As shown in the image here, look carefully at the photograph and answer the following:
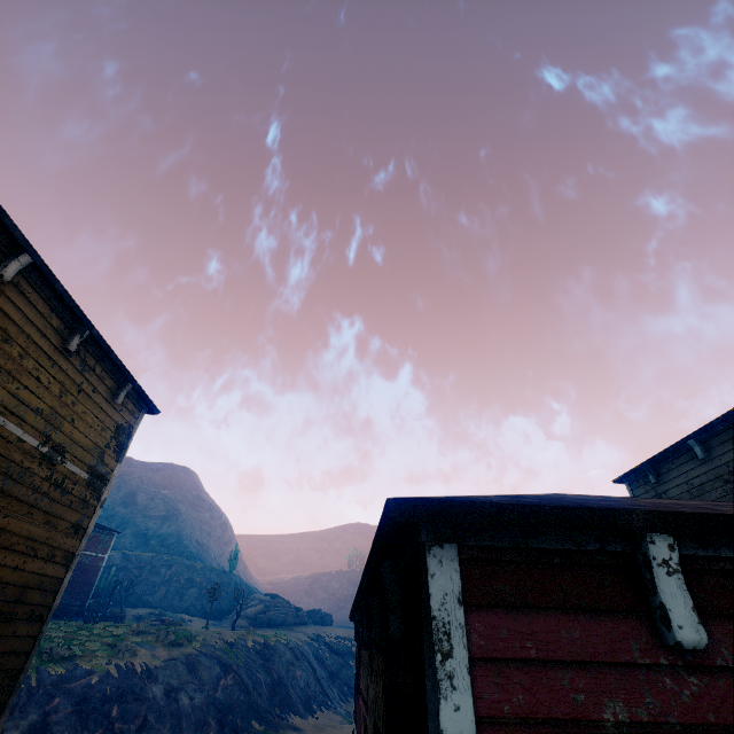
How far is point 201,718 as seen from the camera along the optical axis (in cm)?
2017

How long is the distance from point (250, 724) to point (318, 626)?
23604mm

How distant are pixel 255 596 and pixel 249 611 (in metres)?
3.55

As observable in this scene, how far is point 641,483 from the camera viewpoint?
11336 millimetres

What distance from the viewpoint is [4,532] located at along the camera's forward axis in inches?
220

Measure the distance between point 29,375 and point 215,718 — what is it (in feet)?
81.6

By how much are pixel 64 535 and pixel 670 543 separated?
29.4 ft

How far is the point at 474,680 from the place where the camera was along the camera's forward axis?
5.63 feet

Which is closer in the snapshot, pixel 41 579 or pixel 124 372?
pixel 41 579

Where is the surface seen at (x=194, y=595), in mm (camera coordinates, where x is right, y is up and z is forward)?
(-21914, -29048, 46594)

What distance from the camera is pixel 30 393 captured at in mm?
5910

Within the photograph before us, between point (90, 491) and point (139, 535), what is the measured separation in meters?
64.3

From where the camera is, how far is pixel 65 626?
2352 cm

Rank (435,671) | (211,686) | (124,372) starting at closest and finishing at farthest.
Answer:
1. (435,671)
2. (124,372)
3. (211,686)

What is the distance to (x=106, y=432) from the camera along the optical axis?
7762 mm

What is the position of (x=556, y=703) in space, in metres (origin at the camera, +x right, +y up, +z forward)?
(0.87, -1.54, 1.68)

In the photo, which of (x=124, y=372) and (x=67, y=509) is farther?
(x=124, y=372)

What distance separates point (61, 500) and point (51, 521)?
0.35 metres

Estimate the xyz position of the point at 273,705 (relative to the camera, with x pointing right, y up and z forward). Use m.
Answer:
(-6.10, -22.13, 23.97)

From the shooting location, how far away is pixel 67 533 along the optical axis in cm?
687

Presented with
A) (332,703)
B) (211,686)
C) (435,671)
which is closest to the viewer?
(435,671)

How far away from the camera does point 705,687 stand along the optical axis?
1.75 m

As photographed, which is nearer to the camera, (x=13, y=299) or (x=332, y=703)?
(x=13, y=299)
